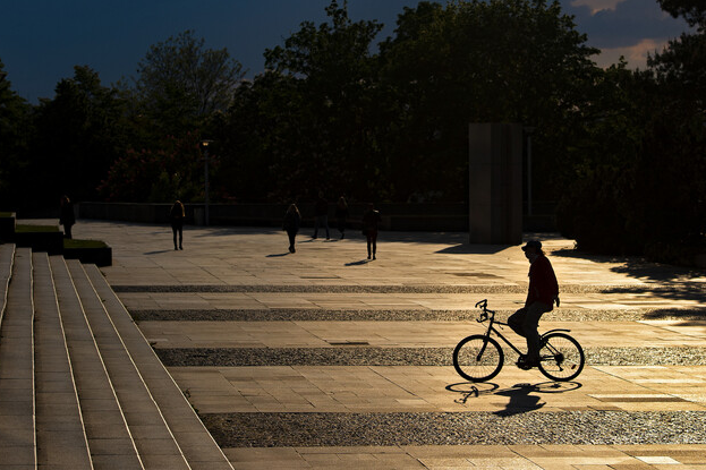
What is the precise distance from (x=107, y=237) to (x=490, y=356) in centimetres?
3297

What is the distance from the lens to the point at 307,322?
1760 centimetres

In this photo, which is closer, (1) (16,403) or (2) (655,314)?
(1) (16,403)

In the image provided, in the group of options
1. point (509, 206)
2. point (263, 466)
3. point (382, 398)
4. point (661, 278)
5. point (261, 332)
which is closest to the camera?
point (263, 466)

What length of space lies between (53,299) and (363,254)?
17.6 m

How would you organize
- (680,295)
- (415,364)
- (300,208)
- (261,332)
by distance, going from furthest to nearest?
(300,208)
(680,295)
(261,332)
(415,364)

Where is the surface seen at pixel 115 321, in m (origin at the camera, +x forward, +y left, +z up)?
(16.80, 3.66, -1.32)

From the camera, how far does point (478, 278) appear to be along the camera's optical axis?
26308 mm

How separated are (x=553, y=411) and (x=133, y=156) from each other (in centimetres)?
5948

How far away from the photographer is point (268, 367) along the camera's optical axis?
43.3ft

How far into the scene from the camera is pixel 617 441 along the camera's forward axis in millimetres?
9558

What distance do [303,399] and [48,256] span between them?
54.3 ft

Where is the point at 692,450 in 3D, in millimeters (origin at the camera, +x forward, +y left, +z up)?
(9188, -2863, -1812)

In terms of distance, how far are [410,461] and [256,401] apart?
2.82m

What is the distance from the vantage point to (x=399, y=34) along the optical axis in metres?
74.2

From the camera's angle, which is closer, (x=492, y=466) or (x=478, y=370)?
(x=492, y=466)

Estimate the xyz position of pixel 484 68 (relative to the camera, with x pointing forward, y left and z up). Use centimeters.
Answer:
(6100, -739, 937)

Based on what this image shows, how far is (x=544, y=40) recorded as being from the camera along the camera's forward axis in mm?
62695

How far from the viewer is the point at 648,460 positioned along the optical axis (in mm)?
8800

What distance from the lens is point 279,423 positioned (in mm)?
10159

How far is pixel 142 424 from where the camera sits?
9459 mm

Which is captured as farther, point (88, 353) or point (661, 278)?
point (661, 278)

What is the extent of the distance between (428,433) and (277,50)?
58272 mm
